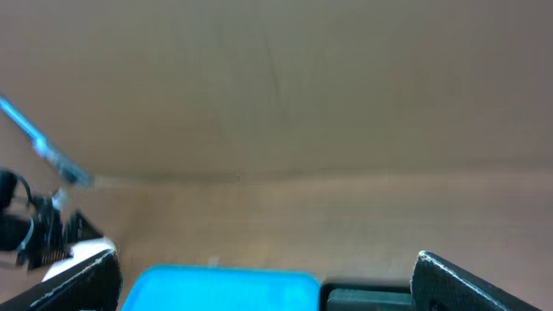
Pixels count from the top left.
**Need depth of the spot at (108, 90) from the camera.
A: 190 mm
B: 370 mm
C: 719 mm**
C

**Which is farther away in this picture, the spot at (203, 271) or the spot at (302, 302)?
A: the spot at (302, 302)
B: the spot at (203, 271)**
B

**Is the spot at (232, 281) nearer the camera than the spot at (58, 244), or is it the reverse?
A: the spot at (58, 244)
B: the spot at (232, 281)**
A

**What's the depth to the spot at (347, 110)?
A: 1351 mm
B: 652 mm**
B

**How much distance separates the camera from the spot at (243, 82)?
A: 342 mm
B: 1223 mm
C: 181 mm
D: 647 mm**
D

